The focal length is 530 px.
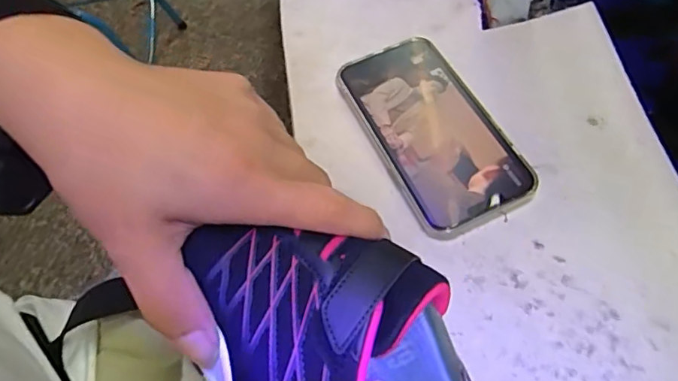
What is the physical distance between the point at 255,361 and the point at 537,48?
31.3 centimetres

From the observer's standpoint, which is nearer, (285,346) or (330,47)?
(285,346)

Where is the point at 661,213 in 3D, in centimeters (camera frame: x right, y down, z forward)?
(20.3, 1.4, 32.4)

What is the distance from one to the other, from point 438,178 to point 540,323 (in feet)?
0.351

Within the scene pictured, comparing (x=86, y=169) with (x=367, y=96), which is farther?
(x=367, y=96)

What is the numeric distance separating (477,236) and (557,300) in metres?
0.060

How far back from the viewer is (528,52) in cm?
40.2

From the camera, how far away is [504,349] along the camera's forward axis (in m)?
0.296

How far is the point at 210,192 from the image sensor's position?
9.16 inches

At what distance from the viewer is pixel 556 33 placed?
1.329ft

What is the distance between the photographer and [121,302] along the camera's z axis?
0.421 metres

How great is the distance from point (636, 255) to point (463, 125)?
5.38 inches

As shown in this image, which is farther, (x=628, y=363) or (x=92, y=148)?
(x=628, y=363)

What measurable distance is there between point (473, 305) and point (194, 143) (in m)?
0.182

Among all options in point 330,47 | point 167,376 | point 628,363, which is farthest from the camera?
point 330,47

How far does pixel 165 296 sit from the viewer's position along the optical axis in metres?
0.230

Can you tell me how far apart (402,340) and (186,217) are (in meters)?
0.108

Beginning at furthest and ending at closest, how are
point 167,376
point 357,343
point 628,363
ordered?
point 167,376 > point 628,363 > point 357,343

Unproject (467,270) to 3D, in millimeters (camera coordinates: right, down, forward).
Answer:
(78, 49, 321)

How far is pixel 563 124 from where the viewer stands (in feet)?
1.202

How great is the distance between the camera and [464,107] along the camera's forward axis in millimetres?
375

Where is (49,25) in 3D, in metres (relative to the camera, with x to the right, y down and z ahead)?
(-0.131, -0.076, 0.250)

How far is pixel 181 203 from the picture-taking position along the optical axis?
0.757ft
